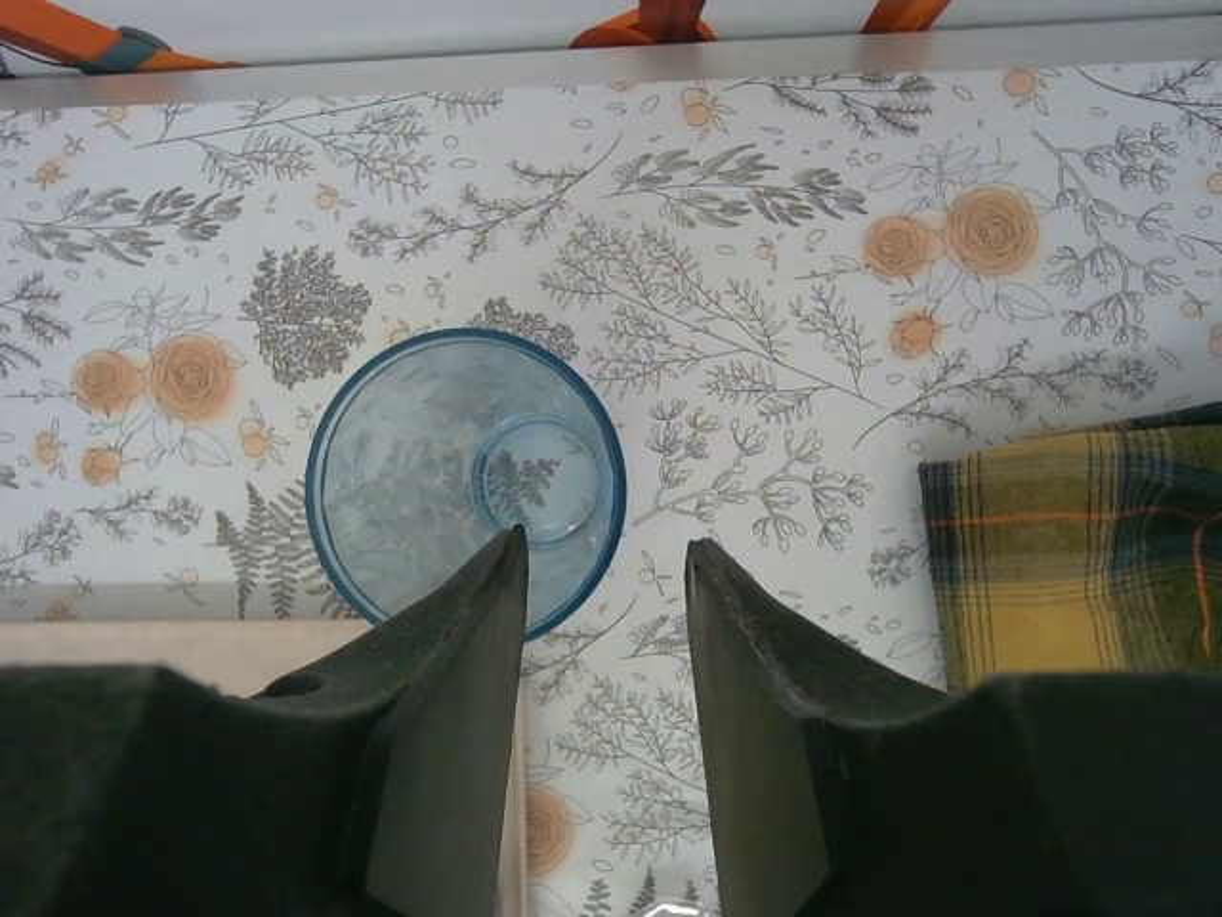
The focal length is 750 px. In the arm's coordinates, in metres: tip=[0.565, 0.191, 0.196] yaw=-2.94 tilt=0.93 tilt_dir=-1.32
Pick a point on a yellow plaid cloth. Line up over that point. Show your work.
Yellow plaid cloth: pixel (1079, 554)
Going straight down, the gripper lands at: (640, 523)
Gap right in the picture ≈ 0.167 m
Gap up in the picture ≈ -0.010 m
Picture right, in the arm's axes = (cos(yaw), sin(yaw)) = (cos(-2.94), sin(-2.94)) = (-0.980, -0.200)
Picture up, in the arm's axes = (-sin(yaw), cos(yaw)) = (0.200, -0.980)
Move = gap right * picture right + gap up * picture up = 0.167 * (-0.980, -0.200) + (-0.010) * (0.200, -0.980) = (-0.166, -0.024) m
Target = tip + move = (0.565, 0.191) + (-0.166, -0.024) = (0.399, 0.167) m
Distance to move = sqrt((-0.166)^2 + (-0.024)^2) = 0.168 m
Lined up before moving (within 0.02 m)? 0.168 >= 0.02, so no
